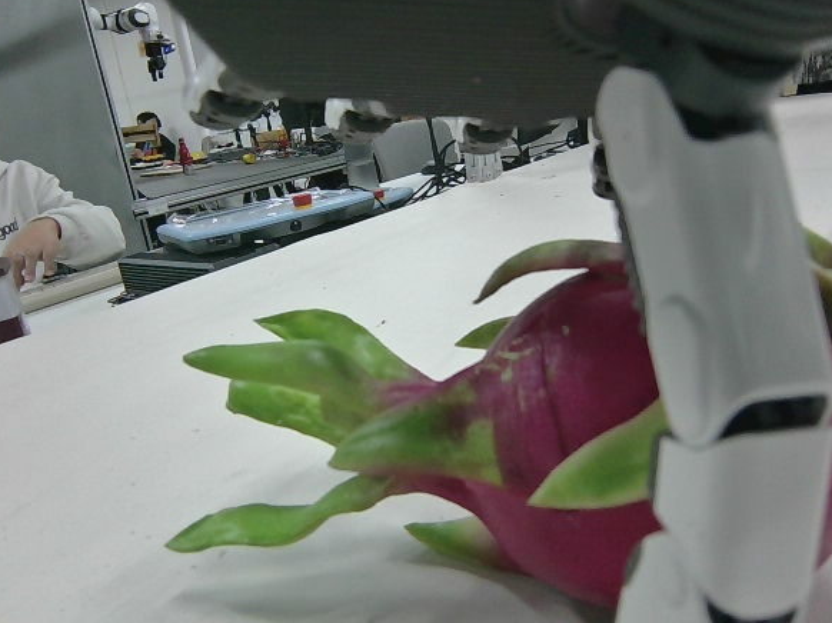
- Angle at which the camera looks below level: 19 degrees
